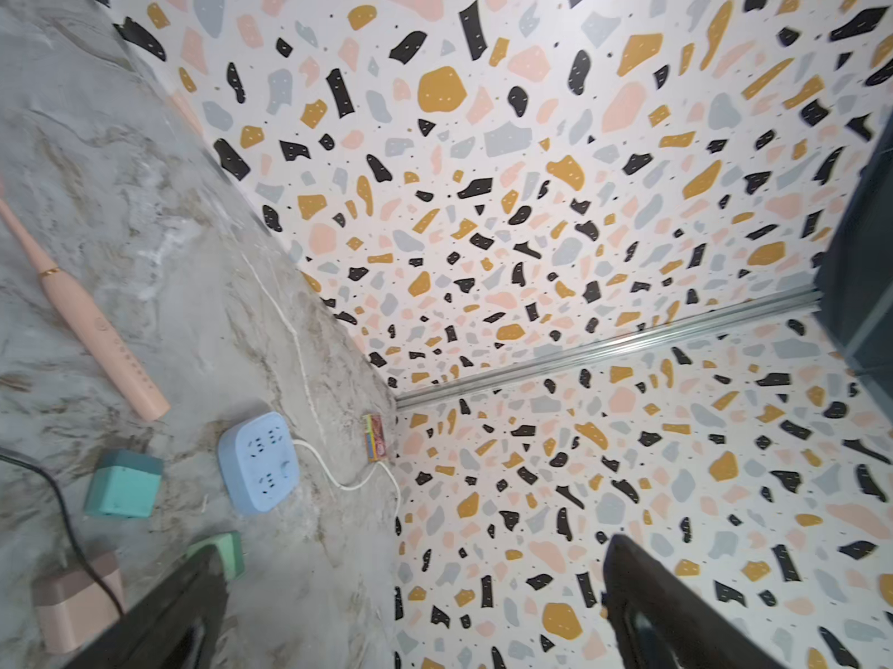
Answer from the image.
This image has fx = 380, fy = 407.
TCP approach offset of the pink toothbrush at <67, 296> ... 22.2 cm.
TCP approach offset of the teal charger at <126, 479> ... 16.0 cm.
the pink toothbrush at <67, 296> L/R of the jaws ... Left.
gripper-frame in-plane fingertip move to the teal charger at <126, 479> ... Left by 22.4 cm / down by 13.4 cm.
